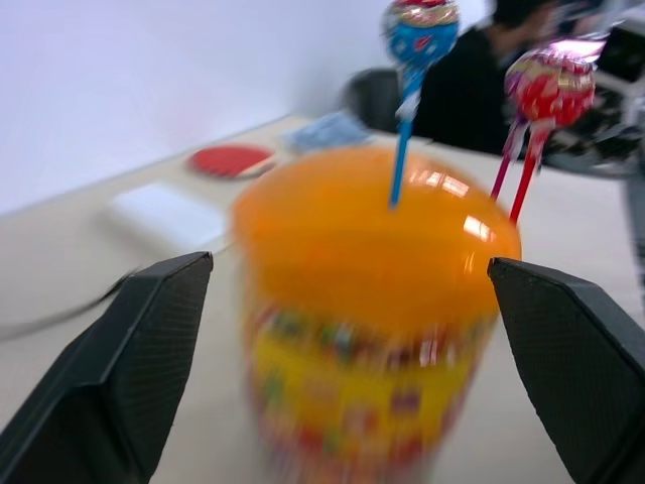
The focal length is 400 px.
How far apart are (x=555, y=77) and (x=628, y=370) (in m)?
0.147

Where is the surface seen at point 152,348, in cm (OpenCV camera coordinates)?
(-2.9, 1.8, 6.6)

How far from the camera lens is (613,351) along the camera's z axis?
0.199ft

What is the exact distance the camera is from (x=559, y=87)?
16.4 cm

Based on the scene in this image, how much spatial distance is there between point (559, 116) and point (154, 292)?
179 millimetres

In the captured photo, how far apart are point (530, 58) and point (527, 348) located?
0.137 metres

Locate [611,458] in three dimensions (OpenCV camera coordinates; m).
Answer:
(0.045, 0.033, 0.060)

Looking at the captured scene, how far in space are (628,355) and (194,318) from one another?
8.0 cm

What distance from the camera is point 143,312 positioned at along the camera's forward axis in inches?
2.58

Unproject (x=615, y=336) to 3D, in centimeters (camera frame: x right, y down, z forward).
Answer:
(4.6, 1.5, 6.2)

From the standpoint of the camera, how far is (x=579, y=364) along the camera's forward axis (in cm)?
6.7

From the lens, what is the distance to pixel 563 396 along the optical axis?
71 mm

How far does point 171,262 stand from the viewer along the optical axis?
0.294 feet

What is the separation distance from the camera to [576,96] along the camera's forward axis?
16.6 cm

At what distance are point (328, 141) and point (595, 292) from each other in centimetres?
76.7

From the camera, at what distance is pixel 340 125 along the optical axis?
871 millimetres

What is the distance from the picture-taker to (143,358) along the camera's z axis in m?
0.064
